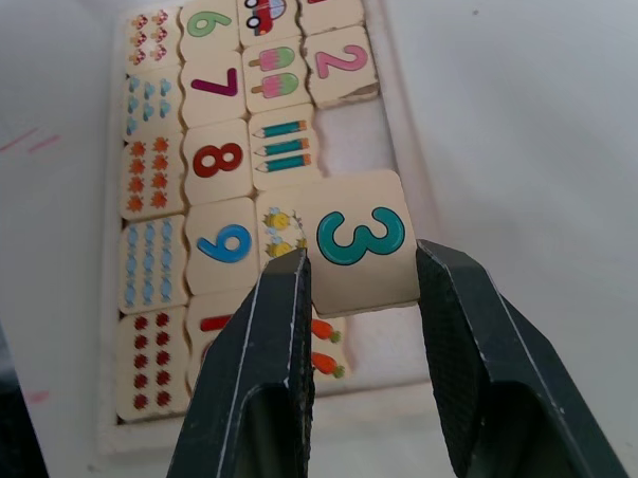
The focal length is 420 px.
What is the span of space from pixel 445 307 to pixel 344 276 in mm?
27

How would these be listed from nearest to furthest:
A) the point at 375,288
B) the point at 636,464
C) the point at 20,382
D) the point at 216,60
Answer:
the point at 375,288
the point at 636,464
the point at 20,382
the point at 216,60

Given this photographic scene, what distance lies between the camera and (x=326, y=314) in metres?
0.097

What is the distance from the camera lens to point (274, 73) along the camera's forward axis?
0.584 ft

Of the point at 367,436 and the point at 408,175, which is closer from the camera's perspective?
the point at 367,436

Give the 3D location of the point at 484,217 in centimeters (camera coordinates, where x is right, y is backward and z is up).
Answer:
(6.1, -15.3, 0.8)

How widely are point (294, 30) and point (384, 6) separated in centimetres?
4.2

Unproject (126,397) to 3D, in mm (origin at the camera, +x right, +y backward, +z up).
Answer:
(-69, -148, -57)

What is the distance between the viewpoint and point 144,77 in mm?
188

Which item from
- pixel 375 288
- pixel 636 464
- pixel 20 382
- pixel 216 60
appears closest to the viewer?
pixel 375 288

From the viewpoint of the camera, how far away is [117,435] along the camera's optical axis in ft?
0.479

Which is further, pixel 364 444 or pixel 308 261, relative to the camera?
pixel 364 444

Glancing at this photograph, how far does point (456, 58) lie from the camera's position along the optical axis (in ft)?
0.571

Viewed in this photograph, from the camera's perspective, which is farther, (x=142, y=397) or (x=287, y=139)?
(x=287, y=139)

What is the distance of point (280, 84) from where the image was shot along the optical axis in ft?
0.576

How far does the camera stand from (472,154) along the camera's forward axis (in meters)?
0.161

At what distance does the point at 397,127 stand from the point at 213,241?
0.279 ft

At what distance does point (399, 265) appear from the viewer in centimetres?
9.5

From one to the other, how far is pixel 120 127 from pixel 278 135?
75mm

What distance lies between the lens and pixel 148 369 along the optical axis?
149 millimetres

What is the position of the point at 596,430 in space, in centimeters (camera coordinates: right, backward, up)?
(3.7, -5.5, -2.5)

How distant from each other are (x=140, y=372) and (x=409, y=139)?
13.4cm

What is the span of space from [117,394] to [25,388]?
4.2 centimetres
